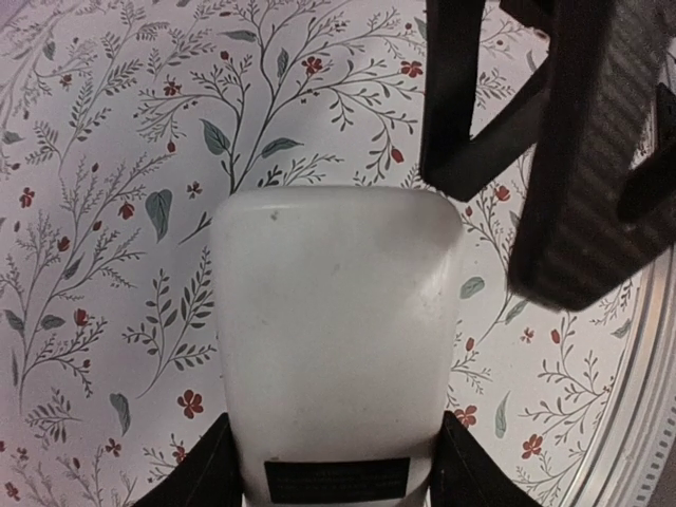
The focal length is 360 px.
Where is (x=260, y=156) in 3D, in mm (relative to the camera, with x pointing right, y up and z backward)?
(-48, 59, -224)

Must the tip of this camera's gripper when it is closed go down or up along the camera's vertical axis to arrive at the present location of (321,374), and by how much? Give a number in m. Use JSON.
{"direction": "up", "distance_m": 0.026}

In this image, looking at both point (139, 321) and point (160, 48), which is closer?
point (139, 321)

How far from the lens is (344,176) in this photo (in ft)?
0.740

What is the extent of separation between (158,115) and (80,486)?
270 millimetres

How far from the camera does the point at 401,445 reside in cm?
7.6

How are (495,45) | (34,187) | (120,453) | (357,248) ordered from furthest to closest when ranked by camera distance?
1. (495,45)
2. (34,187)
3. (120,453)
4. (357,248)

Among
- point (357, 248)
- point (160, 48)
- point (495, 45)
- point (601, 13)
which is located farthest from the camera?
point (495, 45)

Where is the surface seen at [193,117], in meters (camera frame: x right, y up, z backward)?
(-0.098, 0.090, -0.226)

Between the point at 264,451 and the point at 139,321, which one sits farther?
the point at 139,321

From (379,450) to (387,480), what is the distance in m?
0.011

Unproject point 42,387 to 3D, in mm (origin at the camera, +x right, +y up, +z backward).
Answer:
(-203, -96, -180)

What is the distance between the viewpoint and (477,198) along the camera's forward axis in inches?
9.07

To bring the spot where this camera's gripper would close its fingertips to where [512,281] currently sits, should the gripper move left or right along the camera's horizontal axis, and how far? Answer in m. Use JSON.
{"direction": "right", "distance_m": 0.022}

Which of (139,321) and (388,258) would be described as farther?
(139,321)

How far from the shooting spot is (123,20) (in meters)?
0.242

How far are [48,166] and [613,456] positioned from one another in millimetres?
504

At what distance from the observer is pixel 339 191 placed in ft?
0.225

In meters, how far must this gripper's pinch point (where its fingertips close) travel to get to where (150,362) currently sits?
0.151

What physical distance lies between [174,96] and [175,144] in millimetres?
41

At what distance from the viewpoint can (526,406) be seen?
8.03 inches

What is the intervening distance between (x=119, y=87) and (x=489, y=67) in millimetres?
300

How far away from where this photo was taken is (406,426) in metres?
0.076

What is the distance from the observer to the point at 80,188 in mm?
210

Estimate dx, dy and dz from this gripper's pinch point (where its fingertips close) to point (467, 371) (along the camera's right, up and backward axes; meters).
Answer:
(0.083, -0.025, -0.114)

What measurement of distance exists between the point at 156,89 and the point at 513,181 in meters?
0.272

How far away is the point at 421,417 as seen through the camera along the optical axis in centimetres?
7.6
